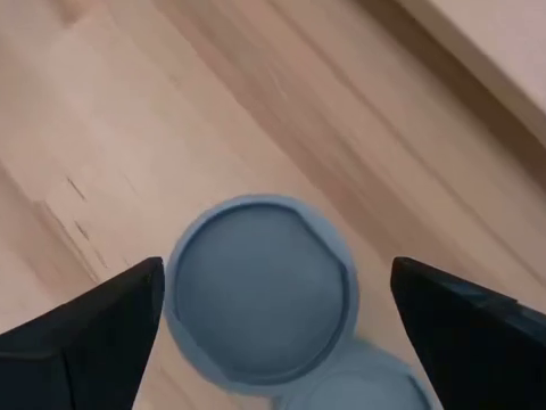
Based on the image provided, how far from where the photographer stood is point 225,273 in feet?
0.41

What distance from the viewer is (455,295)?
0.08m

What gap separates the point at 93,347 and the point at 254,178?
0.13m

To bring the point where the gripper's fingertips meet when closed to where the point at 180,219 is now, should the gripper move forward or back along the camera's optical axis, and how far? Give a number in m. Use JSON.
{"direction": "forward", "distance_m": 0.071}

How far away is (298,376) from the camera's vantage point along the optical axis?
0.12m

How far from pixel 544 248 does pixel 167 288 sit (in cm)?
18.5

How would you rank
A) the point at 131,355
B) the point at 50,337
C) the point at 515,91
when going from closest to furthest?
the point at 50,337 < the point at 131,355 < the point at 515,91

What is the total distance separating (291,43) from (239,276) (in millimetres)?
137

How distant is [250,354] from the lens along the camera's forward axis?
12.1cm

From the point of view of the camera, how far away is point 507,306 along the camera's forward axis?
7.6 cm

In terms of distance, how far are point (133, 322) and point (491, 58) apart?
0.17 meters

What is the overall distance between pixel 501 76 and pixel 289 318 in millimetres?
134

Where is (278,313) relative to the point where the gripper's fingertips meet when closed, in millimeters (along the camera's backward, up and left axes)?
(-16, -18, 1)

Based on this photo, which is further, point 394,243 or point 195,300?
point 394,243

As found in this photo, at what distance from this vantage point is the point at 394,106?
0.653 ft

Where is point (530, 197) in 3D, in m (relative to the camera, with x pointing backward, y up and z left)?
(-0.196, 0.004, -0.131)

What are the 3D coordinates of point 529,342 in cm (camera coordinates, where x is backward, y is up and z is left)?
(-6.4, -2.3, -4.3)

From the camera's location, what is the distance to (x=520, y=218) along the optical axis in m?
0.19

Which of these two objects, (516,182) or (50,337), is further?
(516,182)

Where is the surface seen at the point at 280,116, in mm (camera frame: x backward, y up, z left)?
(-193, 46, -3)

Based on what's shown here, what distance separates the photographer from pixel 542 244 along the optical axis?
19.2 centimetres

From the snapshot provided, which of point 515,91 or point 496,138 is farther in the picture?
point 496,138

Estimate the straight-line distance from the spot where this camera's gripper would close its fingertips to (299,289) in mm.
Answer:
21

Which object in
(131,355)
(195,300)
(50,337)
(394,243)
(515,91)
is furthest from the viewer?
(394,243)

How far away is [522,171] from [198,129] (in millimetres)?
169

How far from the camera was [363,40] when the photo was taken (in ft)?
0.67

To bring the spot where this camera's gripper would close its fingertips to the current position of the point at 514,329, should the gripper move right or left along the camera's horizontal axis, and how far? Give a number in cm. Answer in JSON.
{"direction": "right", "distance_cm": 3.9}
